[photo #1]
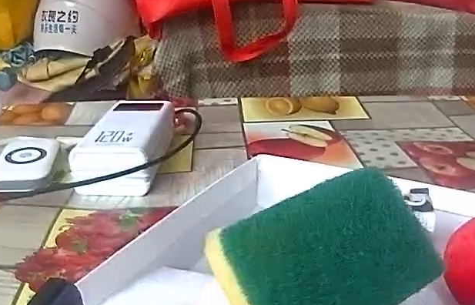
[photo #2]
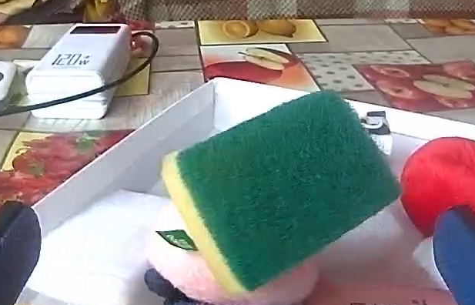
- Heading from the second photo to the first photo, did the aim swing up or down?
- Up.
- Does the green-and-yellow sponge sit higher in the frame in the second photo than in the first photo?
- Yes.
